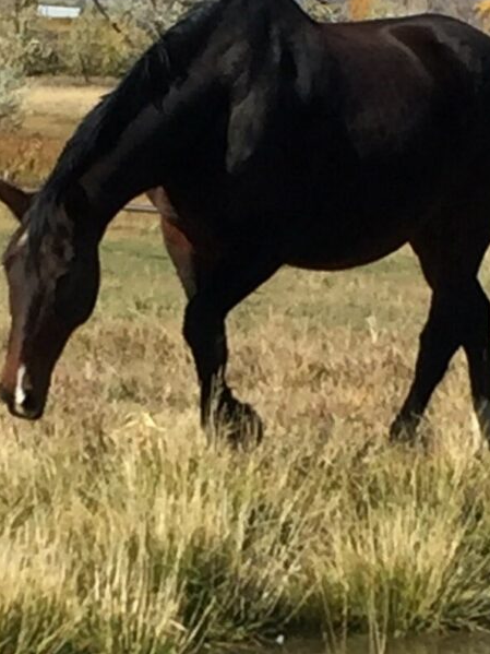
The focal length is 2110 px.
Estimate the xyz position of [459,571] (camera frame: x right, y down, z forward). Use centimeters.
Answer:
(72, 82, 703)

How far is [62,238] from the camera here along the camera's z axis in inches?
304

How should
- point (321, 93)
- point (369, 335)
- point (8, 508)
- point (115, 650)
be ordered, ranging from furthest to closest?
point (369, 335) > point (321, 93) > point (8, 508) > point (115, 650)

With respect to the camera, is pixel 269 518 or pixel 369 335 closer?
pixel 269 518

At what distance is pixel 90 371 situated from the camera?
11304 mm

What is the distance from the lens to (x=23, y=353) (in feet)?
25.2

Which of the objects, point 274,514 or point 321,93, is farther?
point 321,93

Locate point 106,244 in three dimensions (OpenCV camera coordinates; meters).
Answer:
(-1.64, -0.98, 24.94)

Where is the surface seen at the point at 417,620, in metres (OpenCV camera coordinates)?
(0.57, 0.96, 6.91)

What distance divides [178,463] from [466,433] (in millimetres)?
2057

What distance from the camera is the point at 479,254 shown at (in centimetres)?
962

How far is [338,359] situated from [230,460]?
4809 millimetres

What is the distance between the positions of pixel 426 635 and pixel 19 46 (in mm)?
64255

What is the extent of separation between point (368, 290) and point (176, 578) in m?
13.5

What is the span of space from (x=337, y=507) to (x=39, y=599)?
5.73ft

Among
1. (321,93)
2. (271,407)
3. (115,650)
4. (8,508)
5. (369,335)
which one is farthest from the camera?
(369,335)

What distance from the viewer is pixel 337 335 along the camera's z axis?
14.1 m

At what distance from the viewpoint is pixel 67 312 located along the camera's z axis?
7770 mm

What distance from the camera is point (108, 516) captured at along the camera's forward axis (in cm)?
681

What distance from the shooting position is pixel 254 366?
12.1 meters

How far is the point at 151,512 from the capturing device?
681 centimetres

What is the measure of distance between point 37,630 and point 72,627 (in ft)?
0.34

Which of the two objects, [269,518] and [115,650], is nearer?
[115,650]
